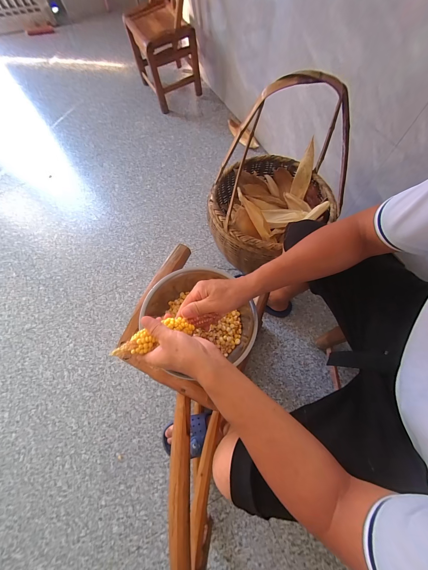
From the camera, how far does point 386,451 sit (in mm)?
332

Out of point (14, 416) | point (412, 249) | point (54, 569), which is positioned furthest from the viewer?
point (14, 416)

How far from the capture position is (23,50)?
159.4 centimetres

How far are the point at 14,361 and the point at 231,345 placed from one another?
0.84 m

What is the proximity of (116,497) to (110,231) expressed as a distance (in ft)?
3.11

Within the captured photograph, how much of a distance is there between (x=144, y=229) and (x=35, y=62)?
55.69 inches

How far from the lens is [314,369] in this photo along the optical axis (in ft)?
2.60

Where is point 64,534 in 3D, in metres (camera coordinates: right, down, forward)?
(-0.420, 0.704, 0.652)

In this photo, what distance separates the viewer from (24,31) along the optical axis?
5.035 feet

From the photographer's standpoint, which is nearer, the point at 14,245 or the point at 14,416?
the point at 14,416

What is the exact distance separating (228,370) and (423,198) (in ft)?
1.08

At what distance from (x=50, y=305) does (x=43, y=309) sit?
26 millimetres

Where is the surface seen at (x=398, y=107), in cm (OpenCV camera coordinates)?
(45.8, -44.1, 57.6)

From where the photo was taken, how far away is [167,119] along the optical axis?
4.158 feet

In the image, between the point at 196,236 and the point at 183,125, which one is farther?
the point at 183,125

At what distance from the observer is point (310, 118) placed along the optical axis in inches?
33.58

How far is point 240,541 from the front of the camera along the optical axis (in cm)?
63.5

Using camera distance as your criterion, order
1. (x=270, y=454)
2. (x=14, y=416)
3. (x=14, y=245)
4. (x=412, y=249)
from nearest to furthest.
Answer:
(x=270, y=454), (x=412, y=249), (x=14, y=416), (x=14, y=245)

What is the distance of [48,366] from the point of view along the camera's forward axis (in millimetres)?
823

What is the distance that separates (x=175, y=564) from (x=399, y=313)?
1.835ft

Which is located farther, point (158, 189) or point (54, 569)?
point (158, 189)

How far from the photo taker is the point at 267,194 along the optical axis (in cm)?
78.9

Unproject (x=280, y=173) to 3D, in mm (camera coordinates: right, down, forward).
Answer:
(234, -395, 821)
